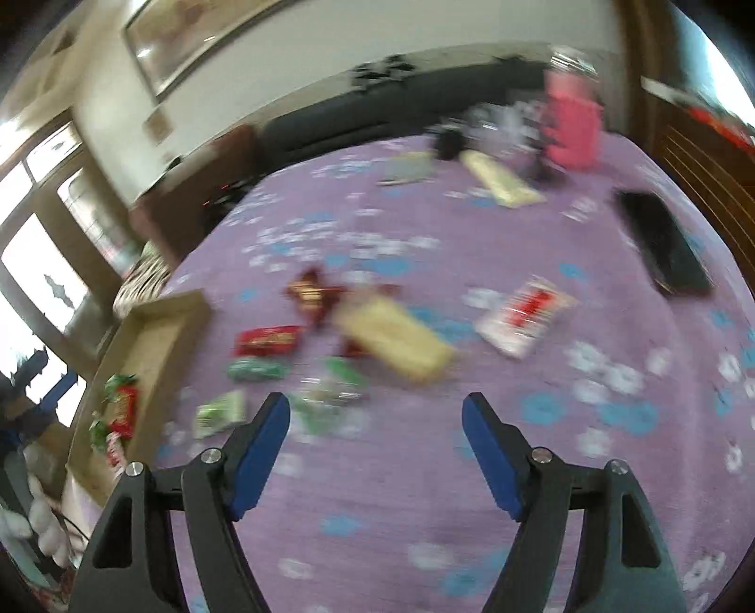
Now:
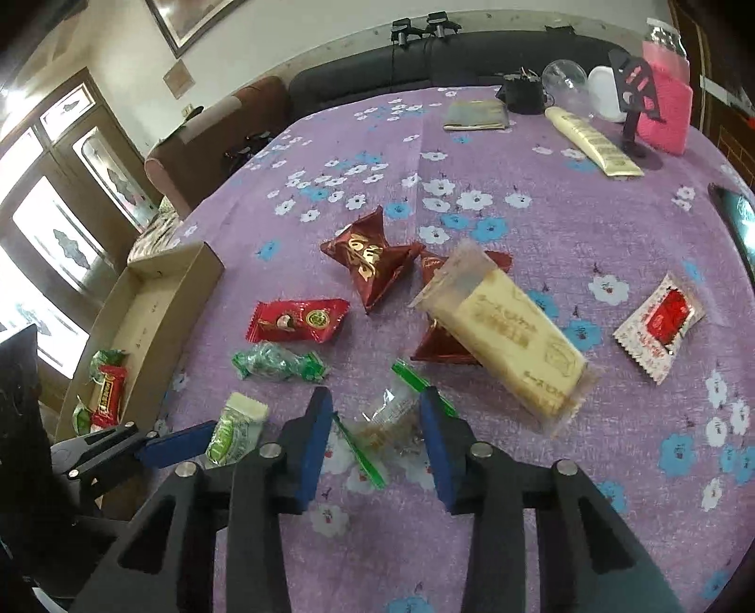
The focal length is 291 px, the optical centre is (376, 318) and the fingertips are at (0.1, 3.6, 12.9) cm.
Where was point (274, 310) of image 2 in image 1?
[252, 336]
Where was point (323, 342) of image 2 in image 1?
[286, 352]
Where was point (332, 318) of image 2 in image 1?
[292, 337]
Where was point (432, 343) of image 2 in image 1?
[347, 346]
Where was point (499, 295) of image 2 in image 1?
[386, 313]
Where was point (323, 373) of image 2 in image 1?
[287, 372]
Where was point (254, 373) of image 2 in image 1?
[240, 379]
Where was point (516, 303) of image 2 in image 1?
[397, 317]
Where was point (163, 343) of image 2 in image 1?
[170, 367]
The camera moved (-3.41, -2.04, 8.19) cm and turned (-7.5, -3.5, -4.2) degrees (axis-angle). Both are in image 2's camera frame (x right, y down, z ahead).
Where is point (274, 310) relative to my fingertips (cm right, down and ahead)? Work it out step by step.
In image 1: (252, 336)
Lens distortion: small
Corrected for the turn = (252, 336) rotated by (7.5, 3.5, 4.2) degrees = (273, 290)
Parallax in y = 290 - 310 = -20 px
Pixels from centre = 290 - 318 = -28 px
Depth = (focal length * move down - pixels from centre * move ahead) / parallax = (291 * (-2.04) - (-28) * 8.19) / (-20) = (-593.64 - (-229.32)) / (-20) = -364.32 / (-20) = 18.2 cm
Right of the camera ~ -6.7 cm
Down from the camera ~ -0.6 cm
From the fingertips = (right, down, depth) - fingertips = (-6.7, -0.6, 18.2) - (0.1, 3.6, 12.9) = (-6.8, -4.2, 5.3) cm
Between the fingers? no
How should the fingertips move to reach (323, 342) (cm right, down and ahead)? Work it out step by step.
In image 1: (286, 352)
Lens distortion: small
Corrected for the turn = (286, 352) rotated by (7.5, 3.5, 4.2) degrees = (305, 308)
Parallax in y = 308 - 342 = -34 px
Pixels from centre = 308 - 318 = -10 px
Depth = (focal length * move down - pixels from centre * move ahead) / parallax = (291 * (-2.04) - (-10) * 8.19) / (-34) = (-593.64 - (-81.9)) / (-34) = -511.74 / (-34) = 15.1 cm
Right of the camera = (x - centre x) * depth / focal length = (323 - 376) * 15.1 / 291 = -2.8 cm
Down from the camera = (y - centre y) * depth / focal length = (342 - 318) * 15.1 / 291 = 1.2 cm
From the fingertips = (right, down, depth) - fingertips = (-2.8, 1.2, 15.1) - (0.1, 3.6, 12.9) = (-2.9, -2.4, 2.2) cm
Between the fingers? no
